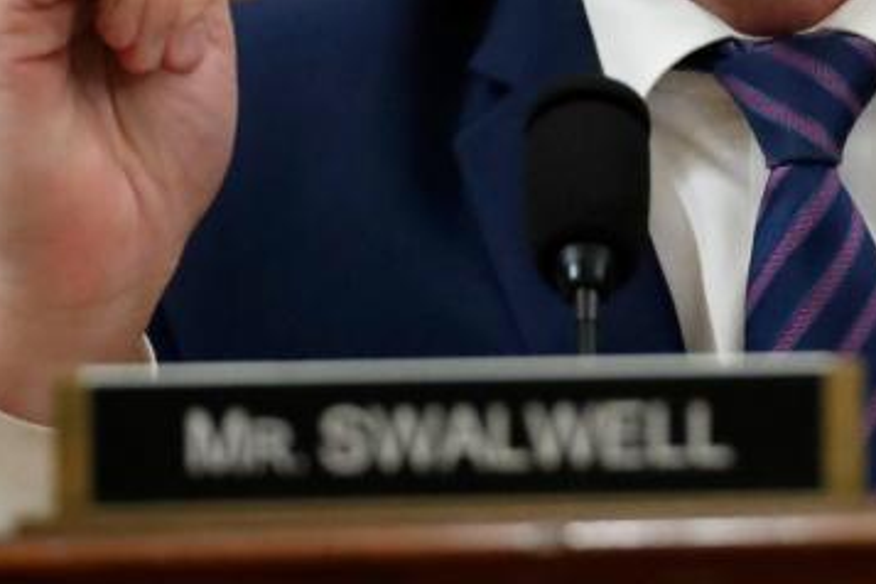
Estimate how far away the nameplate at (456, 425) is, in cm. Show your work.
Opposite edges: (55, 445), (862, 425)
True size: about 17.4 cm
Size in the image = sqrt((862 - 55)^2 + (445 - 425)^2) = 807 px
Focal length: about 13120 px
Distance = focal length * true size / size in the image = 13120 * 17.4 / 807 = 282.9 cm
